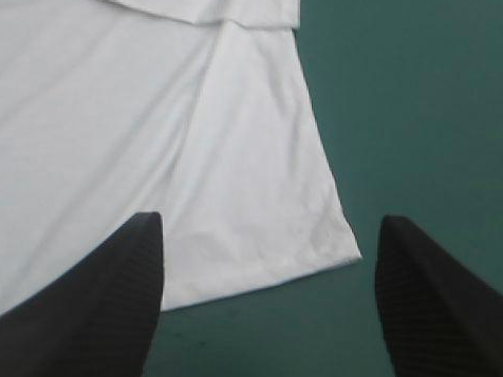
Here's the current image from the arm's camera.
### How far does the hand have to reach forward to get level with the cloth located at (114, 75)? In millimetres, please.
about 379 mm

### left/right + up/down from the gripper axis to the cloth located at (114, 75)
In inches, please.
left: 5.8 in / down: 2.8 in

